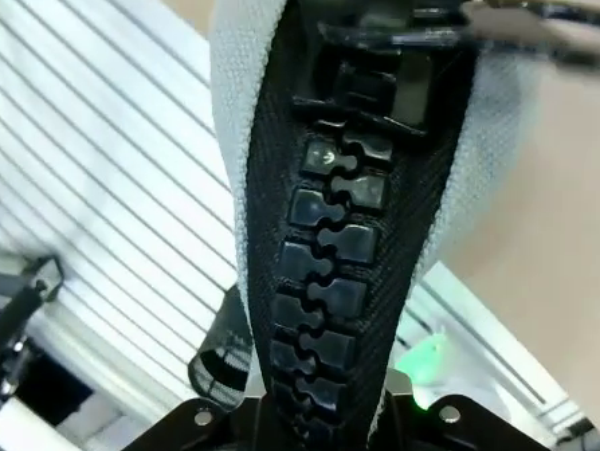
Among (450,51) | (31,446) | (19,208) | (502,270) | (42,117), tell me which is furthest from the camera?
(31,446)

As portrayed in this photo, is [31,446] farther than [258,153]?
Yes

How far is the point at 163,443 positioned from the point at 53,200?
44.4cm

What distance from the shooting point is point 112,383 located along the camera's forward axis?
577 mm

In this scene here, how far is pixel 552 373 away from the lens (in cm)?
28.3

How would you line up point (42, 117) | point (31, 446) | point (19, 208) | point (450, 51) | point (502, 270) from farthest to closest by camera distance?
point (31, 446), point (19, 208), point (42, 117), point (502, 270), point (450, 51)

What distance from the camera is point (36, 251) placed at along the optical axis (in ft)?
1.643

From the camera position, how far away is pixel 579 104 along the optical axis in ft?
0.678

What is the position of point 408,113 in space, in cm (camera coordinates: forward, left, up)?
(7.1, -1.6, 1.7)

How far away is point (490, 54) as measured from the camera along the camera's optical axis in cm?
7.3

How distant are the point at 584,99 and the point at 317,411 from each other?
0.206 metres

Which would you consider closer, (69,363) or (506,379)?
(506,379)

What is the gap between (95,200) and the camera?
45.7 centimetres

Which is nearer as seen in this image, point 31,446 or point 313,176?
point 313,176

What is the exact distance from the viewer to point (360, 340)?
0.253 ft

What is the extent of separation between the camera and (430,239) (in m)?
0.078

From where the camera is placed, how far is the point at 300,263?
77mm

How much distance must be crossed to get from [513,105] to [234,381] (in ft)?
1.288

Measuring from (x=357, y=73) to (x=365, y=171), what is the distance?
0.015m

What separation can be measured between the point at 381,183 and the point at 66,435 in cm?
62.2

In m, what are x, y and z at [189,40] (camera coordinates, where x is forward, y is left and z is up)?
(0.375, 0.090, 0.151)

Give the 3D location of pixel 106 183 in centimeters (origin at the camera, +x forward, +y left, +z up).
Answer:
(44.5, 18.6, 4.0)

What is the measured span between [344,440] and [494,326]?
407mm
